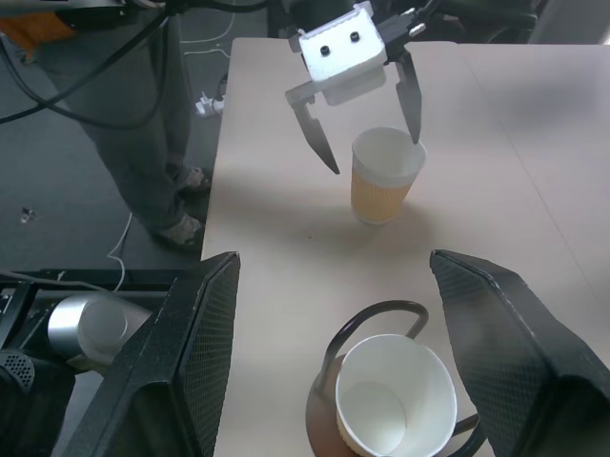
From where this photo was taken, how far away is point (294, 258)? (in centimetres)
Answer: The camera sees point (294, 258) at a depth of 38.3 centimetres.
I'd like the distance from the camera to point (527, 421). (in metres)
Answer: Point (527, 421) appears at a camera distance of 0.063 metres.
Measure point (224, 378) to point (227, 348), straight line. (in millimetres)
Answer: Going straight from point (224, 378) to point (227, 348) covers 7 millimetres.
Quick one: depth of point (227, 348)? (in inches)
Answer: Point (227, 348) lies at roughly 3.5 inches from the camera.
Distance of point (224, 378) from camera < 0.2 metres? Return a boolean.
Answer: True
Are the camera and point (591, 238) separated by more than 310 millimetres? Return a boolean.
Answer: True
